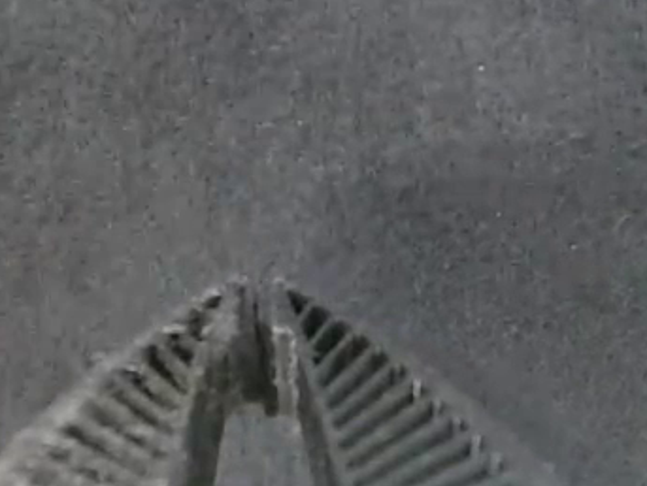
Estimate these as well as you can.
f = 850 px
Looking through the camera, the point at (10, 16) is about 6.1 inches away.
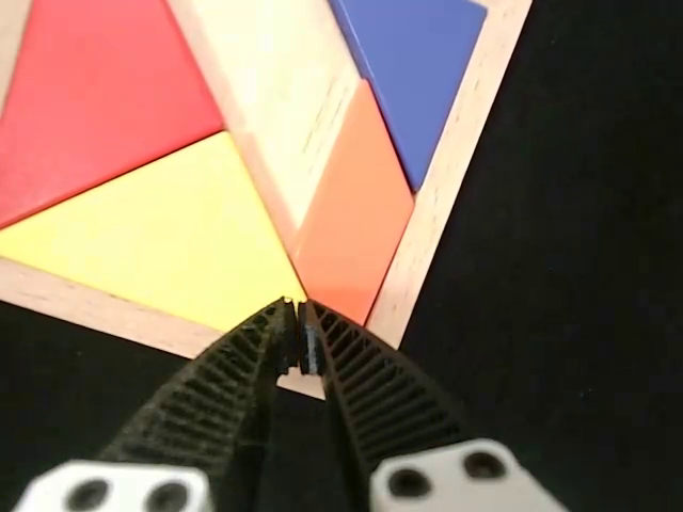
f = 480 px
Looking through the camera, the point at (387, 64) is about 5.1 inches away.
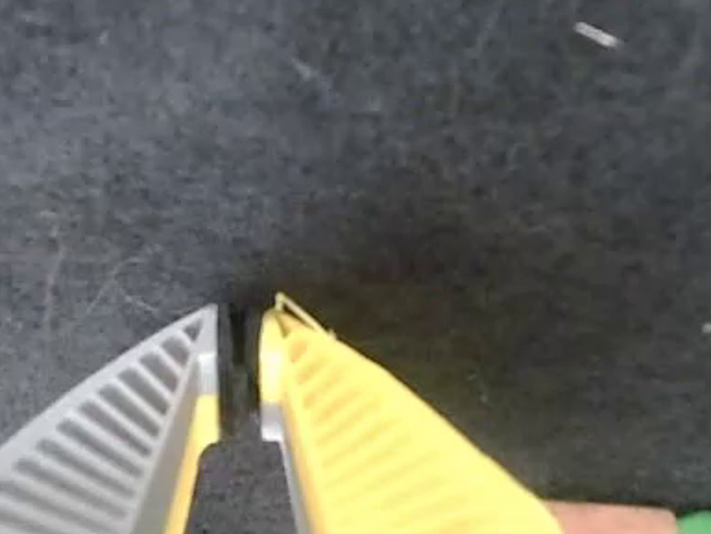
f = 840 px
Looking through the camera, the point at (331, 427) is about 3.6 inches away.
